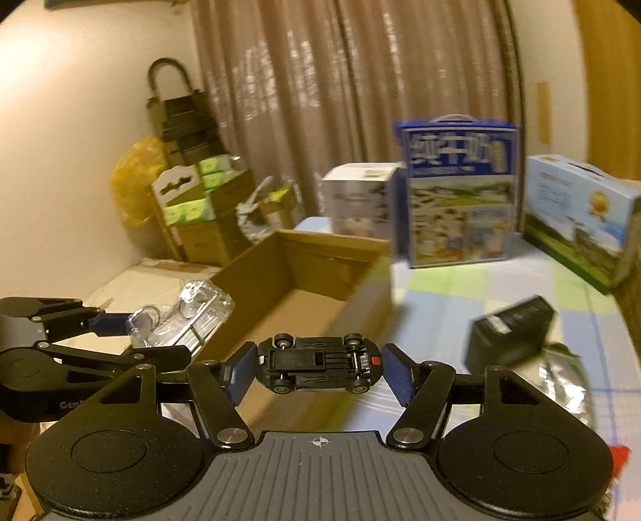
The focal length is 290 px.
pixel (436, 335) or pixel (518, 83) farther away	pixel (518, 83)
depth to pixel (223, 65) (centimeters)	152.8
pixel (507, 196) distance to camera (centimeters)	47.1
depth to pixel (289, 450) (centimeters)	5.3
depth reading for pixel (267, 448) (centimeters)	5.3
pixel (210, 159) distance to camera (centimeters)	141.0
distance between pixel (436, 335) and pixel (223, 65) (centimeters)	200.7
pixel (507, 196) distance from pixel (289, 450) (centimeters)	58.1
